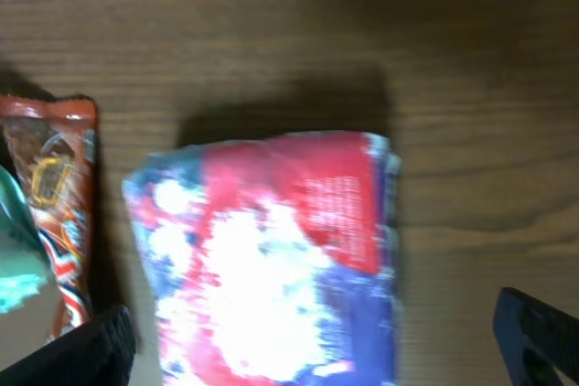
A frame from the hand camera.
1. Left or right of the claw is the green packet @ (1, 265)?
left
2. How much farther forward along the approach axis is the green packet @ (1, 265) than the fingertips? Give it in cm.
8.3
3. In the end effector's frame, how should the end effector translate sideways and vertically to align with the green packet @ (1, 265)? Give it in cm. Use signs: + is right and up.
[-16.0, -4.0]
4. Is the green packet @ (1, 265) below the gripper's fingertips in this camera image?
no
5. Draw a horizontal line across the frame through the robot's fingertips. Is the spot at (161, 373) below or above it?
below
